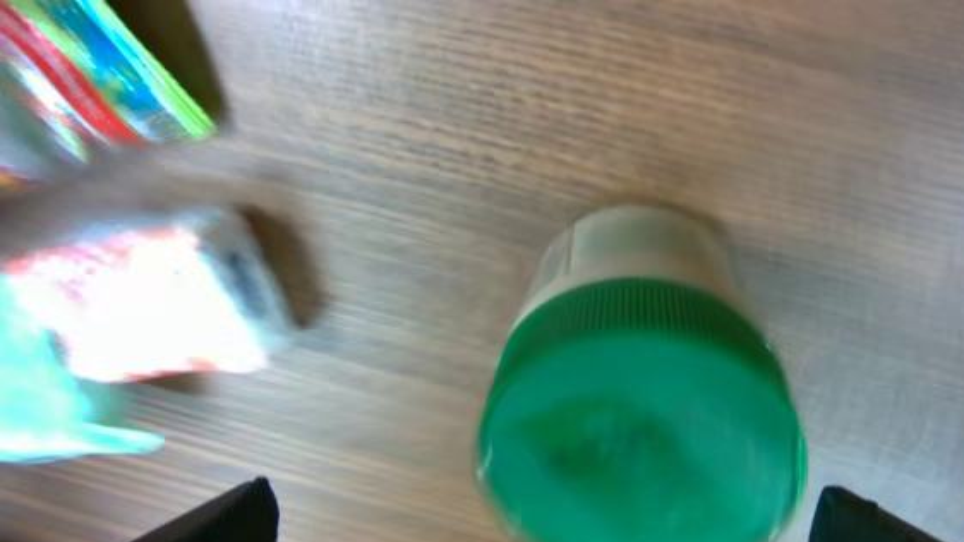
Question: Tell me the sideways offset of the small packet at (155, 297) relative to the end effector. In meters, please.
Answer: 0.126 to the left

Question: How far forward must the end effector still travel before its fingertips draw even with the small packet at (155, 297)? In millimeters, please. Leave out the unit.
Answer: 90

